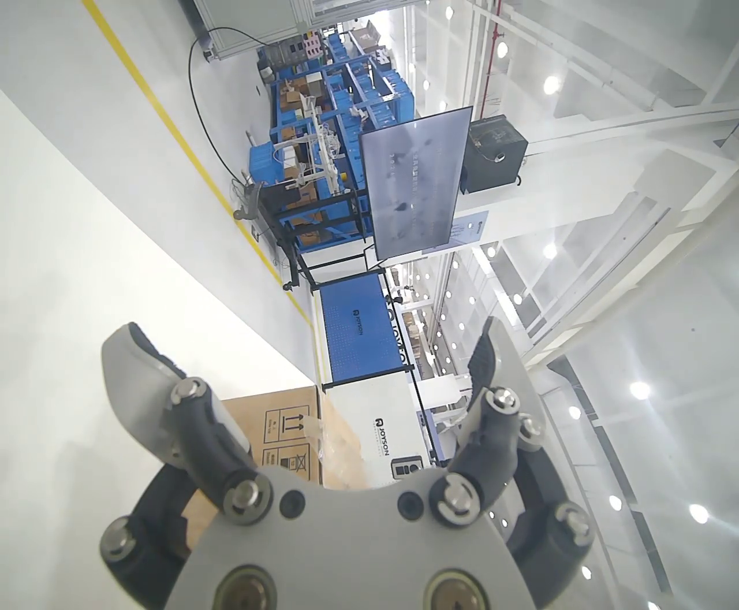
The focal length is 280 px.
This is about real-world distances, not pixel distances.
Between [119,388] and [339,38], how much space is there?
22.038 ft

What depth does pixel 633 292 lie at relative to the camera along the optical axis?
12.313ft

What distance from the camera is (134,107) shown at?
1239mm

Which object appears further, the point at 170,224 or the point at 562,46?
the point at 562,46

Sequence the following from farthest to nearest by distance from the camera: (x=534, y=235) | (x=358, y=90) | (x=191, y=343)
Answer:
(x=534, y=235), (x=358, y=90), (x=191, y=343)

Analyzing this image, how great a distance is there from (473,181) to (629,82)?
7.114 feet

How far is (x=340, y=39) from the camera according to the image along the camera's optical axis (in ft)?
15.265

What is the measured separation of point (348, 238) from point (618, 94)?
366.9 centimetres

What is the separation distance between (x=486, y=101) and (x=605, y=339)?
4259 millimetres

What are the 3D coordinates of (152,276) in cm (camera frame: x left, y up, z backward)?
(23.0, 3.9, -30.9)

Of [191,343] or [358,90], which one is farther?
[358,90]

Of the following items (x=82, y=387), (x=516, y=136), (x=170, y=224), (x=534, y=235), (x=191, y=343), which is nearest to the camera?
(x=82, y=387)

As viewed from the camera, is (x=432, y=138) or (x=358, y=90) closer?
(x=432, y=138)

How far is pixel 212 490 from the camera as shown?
2.47 inches

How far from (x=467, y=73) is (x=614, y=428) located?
613.4cm

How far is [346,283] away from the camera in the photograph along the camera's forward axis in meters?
4.081

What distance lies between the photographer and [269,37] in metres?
2.155

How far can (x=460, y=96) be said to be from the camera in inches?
179.22

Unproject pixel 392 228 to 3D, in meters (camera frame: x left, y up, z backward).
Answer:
(-0.397, 0.818, -2.769)

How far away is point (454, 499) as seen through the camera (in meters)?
0.054

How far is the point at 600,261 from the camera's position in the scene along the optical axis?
12.553ft

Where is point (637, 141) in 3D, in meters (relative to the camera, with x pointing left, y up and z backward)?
(-3.452, 2.054, -3.033)

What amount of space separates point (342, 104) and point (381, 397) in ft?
13.088
